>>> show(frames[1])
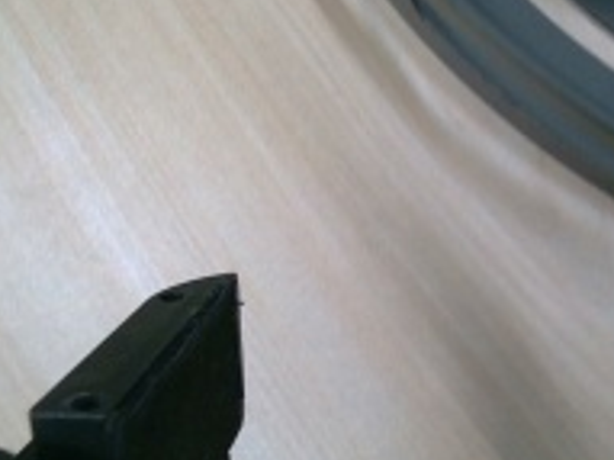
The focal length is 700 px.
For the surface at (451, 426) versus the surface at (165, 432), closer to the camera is the surface at (165, 432).
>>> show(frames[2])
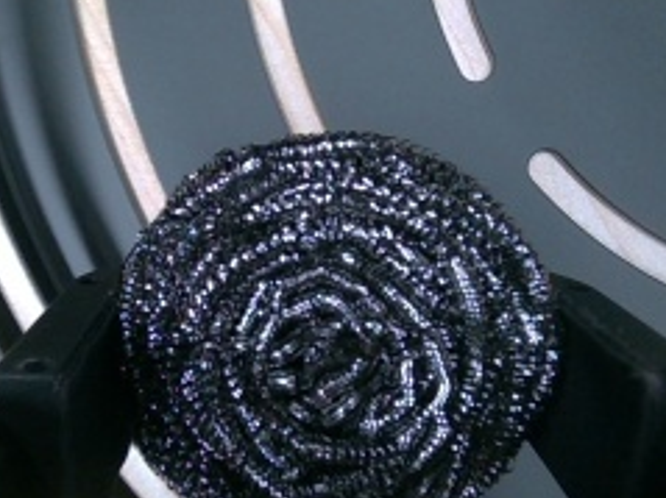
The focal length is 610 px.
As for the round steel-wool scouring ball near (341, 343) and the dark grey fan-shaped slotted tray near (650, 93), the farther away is the dark grey fan-shaped slotted tray.
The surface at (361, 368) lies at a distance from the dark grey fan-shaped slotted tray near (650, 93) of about 10.9 centimeters.
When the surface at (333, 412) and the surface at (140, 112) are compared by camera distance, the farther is the surface at (140, 112).
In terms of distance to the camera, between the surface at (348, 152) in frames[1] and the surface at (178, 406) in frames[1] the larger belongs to the surface at (348, 152) in frames[1].
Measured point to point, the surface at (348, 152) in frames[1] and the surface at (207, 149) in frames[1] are 3.7 centimeters apart.
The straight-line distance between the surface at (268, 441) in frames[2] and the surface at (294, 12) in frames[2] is 10.3 centimeters.
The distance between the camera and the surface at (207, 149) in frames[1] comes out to 18.7 centimeters.
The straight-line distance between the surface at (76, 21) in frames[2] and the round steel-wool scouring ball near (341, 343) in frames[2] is 11.0 centimeters.
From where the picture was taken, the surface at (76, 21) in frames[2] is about 13.7 centimeters away.
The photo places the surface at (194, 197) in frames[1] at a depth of 18.6 centimeters.
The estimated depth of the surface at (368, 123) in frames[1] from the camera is 17.9 centimeters.
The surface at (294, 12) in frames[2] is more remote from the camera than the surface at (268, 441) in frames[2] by 6.7 centimeters.
